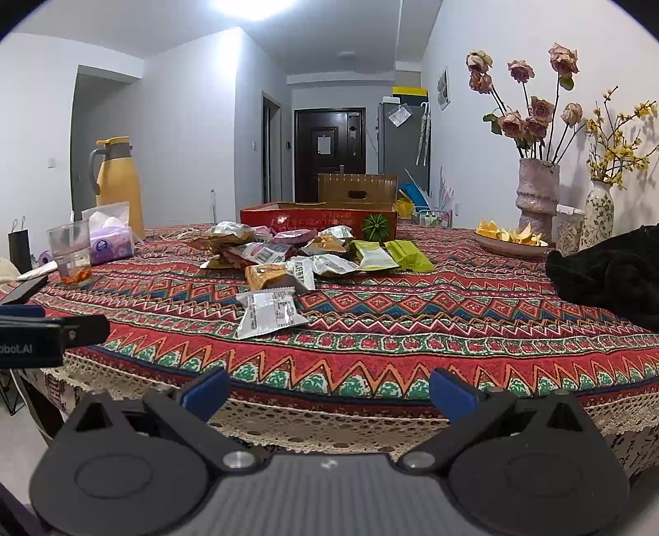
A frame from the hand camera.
Find the depth of the spot at x=142, y=202. Roughly is fine. -> 301 cm
The spot at x=142, y=202 and the spot at x=522, y=248: distance? Roughly is fine. -> 376 cm
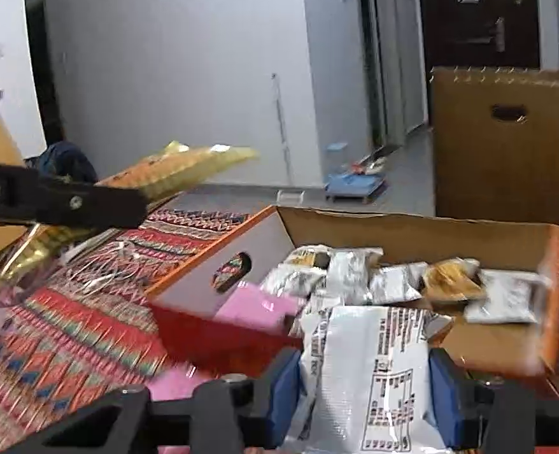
Find the depth of the spot at x=0, y=402. Roughly is fine. -> 39 cm
The spot at x=20, y=428 and the spot at x=484, y=164: distance? Roughly is fine. -> 107 cm
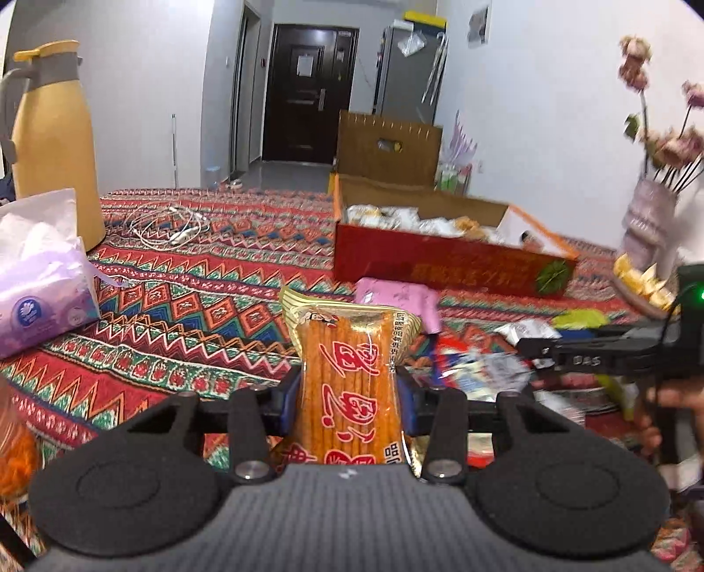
Find the depth of the spot at x=539, y=163. Roughly is fine. -> 120 cm
The spot at x=361, y=183 and the spot at x=539, y=163: distance? Roughly is fine. -> 113 cm
